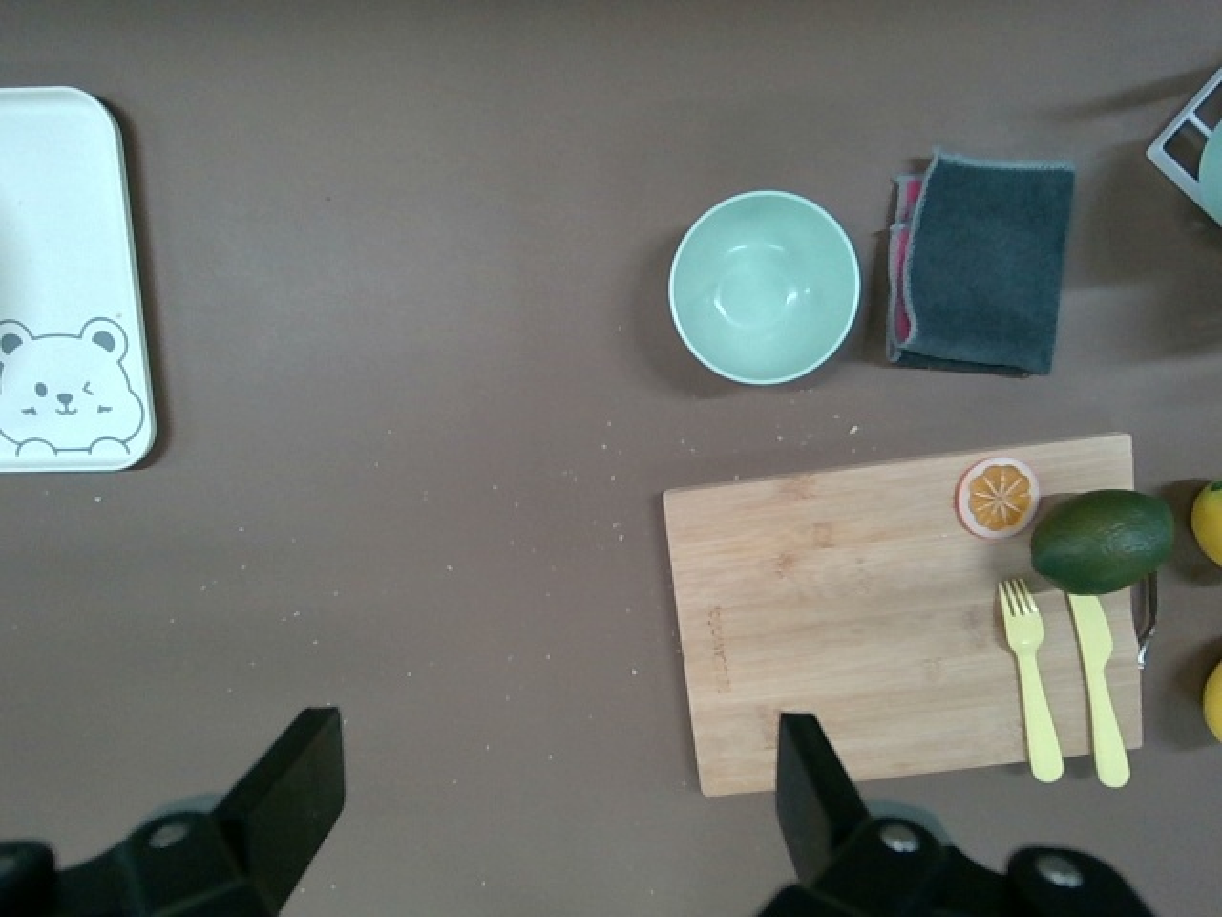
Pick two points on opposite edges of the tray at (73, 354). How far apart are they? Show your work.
Physical size ≈ 27.1 cm
Edges: (77, 90), (77, 470)
Size in the image = 470 - 90 = 380 px
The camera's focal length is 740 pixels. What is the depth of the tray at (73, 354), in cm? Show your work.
Depth = focal length * physical size / size in the image = 740 * 27.1 / 380 = 52.8 cm
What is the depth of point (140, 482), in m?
0.558
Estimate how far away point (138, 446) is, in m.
0.549
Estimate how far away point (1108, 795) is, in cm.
56.0
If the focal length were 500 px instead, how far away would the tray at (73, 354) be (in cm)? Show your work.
Depth = focal length * physical size / size in the image = 500 * 27.1 / 380 = 35.7 cm
